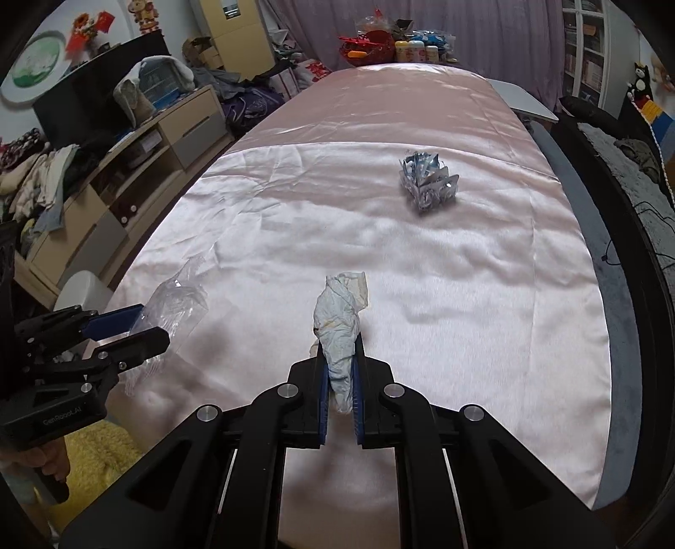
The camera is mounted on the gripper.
Estimate how far the point at (396, 176) lies from the point at (368, 250) in the physical scene. Round it. Spell it out.
eleven centimetres
Measured from the camera, is the point at (396, 176) farther than the point at (483, 405)?
yep
Nearer to camera: the point at (368, 250), or the point at (218, 76)?
the point at (368, 250)
Estimate the camera's range to the point at (548, 295). Round it. Spell it out.
fifteen centimetres
What distance is the point at (416, 135) from the camera at? Round it. Spell it out.
thirty-one centimetres
Tell me how far into the scene the point at (230, 91) sits, measured from the camera. Round it. Spell it out.
one hundred thirty-seven centimetres
How far from the point at (416, 135) is the point at (548, 295)? Round it. Spell it out.
twenty-seven centimetres
